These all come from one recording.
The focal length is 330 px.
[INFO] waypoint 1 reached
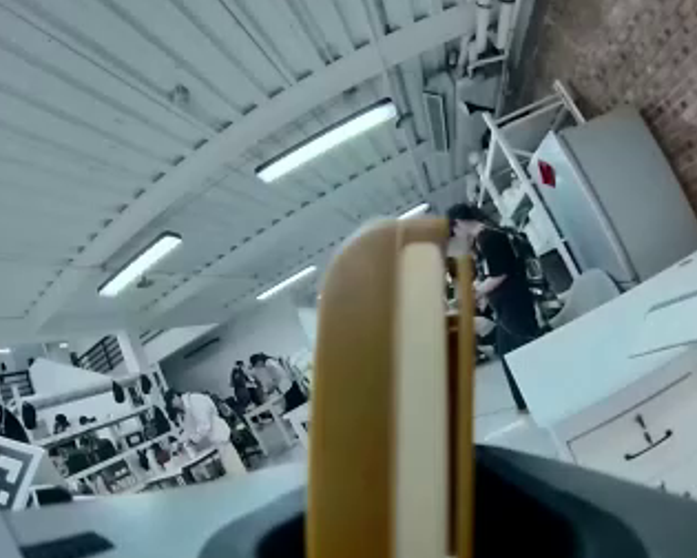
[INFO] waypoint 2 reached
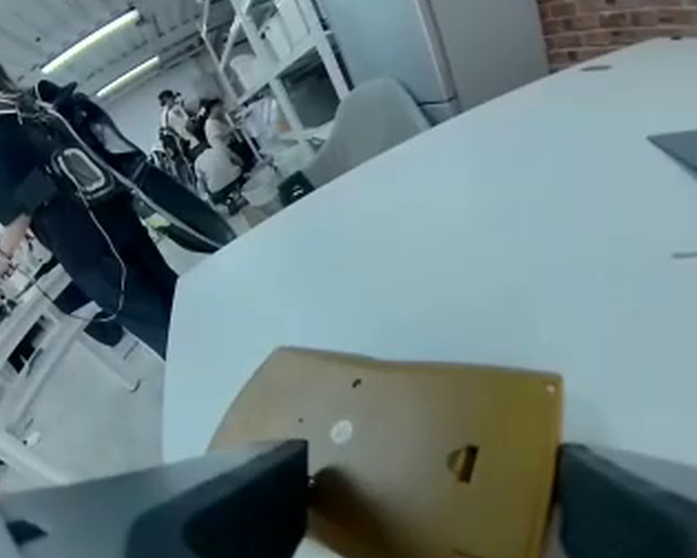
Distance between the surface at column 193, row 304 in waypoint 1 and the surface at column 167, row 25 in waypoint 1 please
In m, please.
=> approx. 4.12 m
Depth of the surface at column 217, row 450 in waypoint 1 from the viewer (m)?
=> approx. 3.68 m
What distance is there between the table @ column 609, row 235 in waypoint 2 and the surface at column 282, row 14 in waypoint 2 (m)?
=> approx. 1.87 m
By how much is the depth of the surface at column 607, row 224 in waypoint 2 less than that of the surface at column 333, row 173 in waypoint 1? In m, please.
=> 3.97 m
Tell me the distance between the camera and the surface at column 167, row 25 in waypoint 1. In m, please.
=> approx. 1.66 m
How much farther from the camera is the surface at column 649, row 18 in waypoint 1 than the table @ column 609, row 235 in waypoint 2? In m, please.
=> 0.76 m
